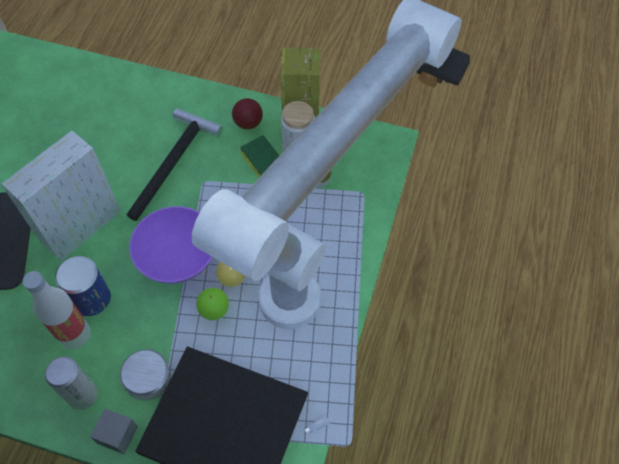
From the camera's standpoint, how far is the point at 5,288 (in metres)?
1.356

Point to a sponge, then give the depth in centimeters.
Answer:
(259,155), 149.0 centimeters

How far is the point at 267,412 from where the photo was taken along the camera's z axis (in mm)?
1222

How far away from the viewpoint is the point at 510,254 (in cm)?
237.9

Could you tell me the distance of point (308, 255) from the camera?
1.131m

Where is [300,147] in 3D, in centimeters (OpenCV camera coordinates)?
(-1.2, -11.9, 99.8)

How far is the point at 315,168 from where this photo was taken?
99.3 cm

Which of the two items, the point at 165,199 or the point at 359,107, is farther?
the point at 165,199

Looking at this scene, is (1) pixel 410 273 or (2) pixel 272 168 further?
(1) pixel 410 273

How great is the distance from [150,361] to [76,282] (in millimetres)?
189

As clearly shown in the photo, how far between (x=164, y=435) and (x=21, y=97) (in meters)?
0.856

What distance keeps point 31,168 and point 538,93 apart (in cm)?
205.2

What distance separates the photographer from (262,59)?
9.188 feet

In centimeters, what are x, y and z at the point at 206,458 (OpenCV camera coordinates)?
(-17.1, 37.7, 118.4)

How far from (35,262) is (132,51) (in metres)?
1.633

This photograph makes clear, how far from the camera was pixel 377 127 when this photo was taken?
5.107 ft

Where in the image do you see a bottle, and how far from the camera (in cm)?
(57, 312), 118.0 cm

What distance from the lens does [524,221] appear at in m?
2.441

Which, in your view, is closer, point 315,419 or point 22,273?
point 315,419
